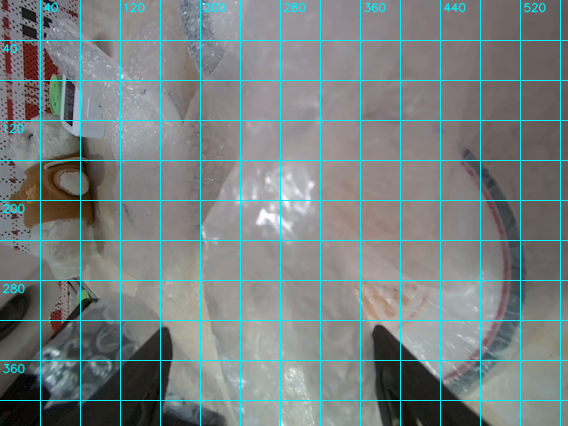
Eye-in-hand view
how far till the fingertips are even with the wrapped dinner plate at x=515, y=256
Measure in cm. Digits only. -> 3.9
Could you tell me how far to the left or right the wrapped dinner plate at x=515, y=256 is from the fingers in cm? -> right: 12.9
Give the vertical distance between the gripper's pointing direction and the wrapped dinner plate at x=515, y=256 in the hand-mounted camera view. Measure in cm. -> up: 1.1
